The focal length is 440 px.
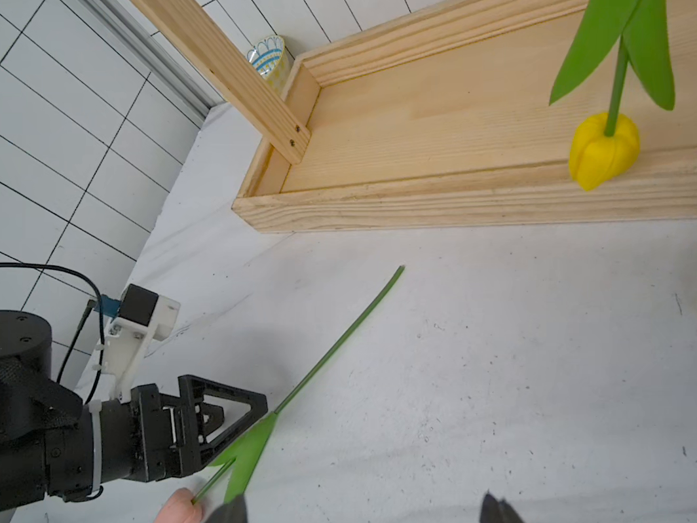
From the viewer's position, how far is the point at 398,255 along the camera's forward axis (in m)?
0.430

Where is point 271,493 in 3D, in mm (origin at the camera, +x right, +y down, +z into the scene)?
(-68, 192, 385)

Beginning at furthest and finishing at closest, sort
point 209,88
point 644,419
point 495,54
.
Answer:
point 209,88 → point 495,54 → point 644,419

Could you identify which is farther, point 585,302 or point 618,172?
point 585,302

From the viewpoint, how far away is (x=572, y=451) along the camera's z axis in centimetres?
27.3

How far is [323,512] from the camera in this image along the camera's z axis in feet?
1.143

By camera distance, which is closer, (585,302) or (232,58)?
(585,302)

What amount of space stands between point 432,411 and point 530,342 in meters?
0.089

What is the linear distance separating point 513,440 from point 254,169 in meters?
0.410

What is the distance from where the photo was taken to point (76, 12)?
2.390ft

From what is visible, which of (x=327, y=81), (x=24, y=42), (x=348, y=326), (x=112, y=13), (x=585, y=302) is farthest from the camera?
(x=112, y=13)

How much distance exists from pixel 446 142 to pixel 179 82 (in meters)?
0.609

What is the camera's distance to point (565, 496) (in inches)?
10.40

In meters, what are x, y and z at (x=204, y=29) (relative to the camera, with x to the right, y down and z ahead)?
(-0.149, -0.224, 0.469)

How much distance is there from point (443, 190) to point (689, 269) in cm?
17.9

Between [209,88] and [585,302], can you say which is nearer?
[585,302]

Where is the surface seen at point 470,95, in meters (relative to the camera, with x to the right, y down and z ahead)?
(0.129, -0.164, 0.467)

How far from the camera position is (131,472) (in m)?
0.322

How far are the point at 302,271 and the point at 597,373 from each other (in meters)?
0.311

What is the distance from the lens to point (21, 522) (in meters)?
0.576

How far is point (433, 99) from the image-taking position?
1.632 ft

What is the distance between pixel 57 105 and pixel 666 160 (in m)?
0.802

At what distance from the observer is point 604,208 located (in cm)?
31.7
